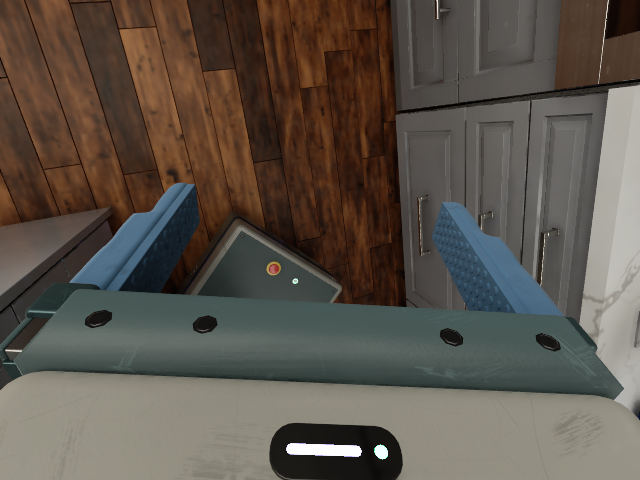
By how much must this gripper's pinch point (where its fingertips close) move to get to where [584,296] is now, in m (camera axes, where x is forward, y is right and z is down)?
(0.550, 0.539, 0.128)

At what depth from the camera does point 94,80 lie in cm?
107.4

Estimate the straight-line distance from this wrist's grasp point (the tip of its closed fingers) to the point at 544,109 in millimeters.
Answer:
782

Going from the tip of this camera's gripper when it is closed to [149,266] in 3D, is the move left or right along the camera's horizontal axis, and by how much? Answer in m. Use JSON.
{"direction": "left", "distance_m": 0.055}

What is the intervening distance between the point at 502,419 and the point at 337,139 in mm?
1371

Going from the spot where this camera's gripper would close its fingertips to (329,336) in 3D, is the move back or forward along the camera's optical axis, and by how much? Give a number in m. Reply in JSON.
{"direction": "back", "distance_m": 0.093}

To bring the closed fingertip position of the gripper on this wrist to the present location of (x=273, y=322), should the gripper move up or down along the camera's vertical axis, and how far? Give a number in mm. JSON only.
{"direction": "down", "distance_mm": 30}

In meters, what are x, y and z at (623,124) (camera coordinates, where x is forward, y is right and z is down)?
(0.581, 0.504, -0.192)

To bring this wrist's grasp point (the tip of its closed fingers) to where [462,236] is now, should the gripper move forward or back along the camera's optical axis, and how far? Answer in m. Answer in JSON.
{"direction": "back", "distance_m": 0.026}

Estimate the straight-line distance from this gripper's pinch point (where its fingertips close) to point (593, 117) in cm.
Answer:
72.9

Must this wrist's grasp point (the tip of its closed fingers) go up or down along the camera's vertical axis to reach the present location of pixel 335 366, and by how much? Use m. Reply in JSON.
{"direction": "down", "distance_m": 0.036}

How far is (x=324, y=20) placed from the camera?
1231 mm

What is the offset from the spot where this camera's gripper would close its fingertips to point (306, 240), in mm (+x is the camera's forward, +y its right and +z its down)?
(1272, -55, 15)

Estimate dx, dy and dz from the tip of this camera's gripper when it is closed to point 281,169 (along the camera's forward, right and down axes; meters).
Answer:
(1.162, -0.145, -0.254)

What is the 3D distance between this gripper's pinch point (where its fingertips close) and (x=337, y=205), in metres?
1.282

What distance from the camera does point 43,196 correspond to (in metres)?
1.114

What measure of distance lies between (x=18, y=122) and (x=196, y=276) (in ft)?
2.263

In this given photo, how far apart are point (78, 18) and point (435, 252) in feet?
4.351

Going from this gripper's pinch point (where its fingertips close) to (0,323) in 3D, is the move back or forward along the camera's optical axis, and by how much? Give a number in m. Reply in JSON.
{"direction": "forward", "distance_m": 0.345}

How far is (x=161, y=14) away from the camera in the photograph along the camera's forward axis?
108.1 centimetres
